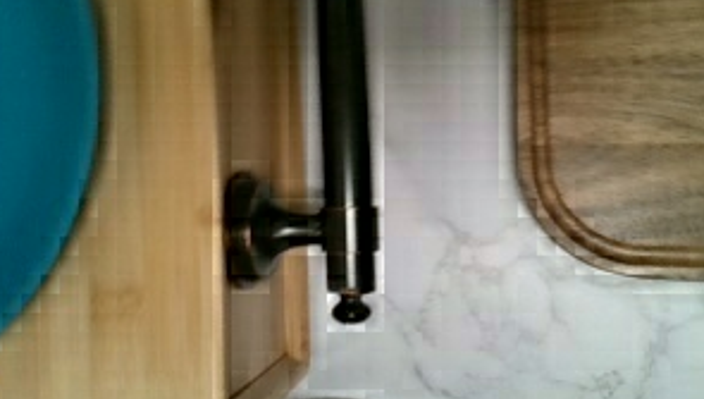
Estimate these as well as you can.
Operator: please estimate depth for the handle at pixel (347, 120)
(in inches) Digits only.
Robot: 11.8
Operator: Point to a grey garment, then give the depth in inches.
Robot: not in this picture
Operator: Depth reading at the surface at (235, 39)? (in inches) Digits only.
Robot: 12.4
